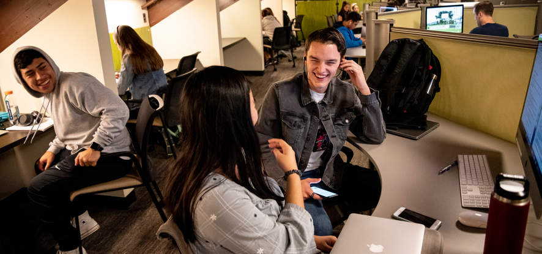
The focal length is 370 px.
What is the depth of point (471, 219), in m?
1.087
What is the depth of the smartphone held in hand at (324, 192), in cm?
166.1
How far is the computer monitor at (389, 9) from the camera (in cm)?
539.5
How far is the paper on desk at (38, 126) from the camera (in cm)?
212.7
